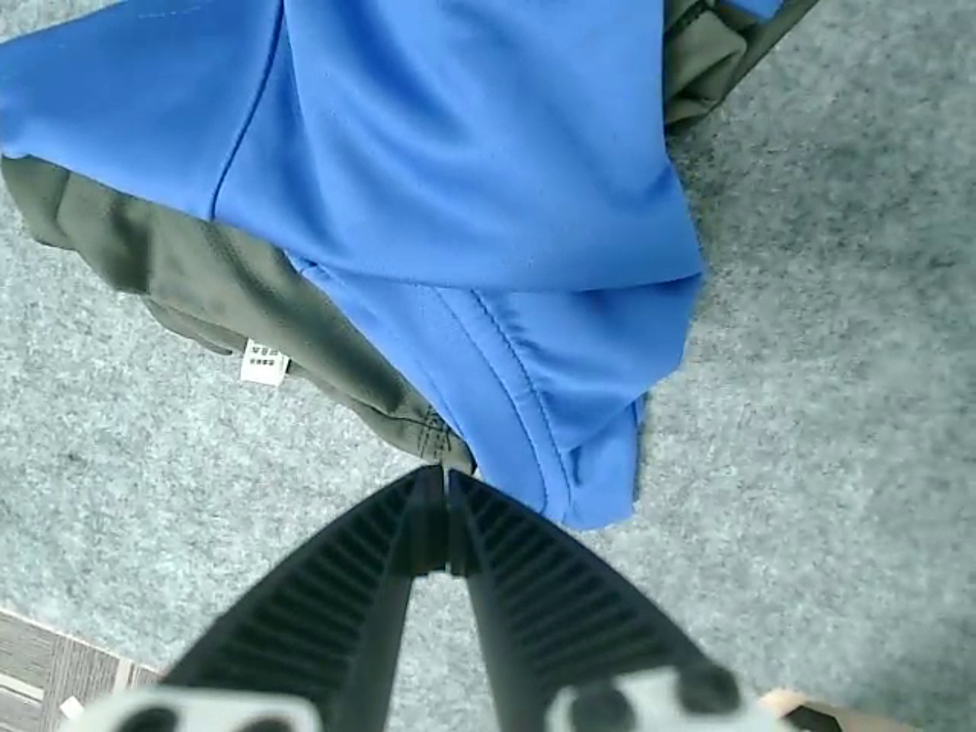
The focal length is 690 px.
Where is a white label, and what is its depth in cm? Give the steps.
Position in the image: (267, 365)
Endpoints: (243, 358), (285, 372)
Size in pixels = sqrt((285 - 243)^2 + (372 - 358)^2) = 44 px
Actual size ≈ 1.5 cm
Depth = focal length * actual size / size in pixels = 690 * 1.5 / 44 = 23.5 cm
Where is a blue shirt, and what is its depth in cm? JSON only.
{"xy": [459, 170], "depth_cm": 15.1}
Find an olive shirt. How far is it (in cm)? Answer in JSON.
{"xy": [185, 292], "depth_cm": 21.7}
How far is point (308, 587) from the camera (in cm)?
9.6
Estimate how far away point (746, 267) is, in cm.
21.8
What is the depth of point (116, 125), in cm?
16.9
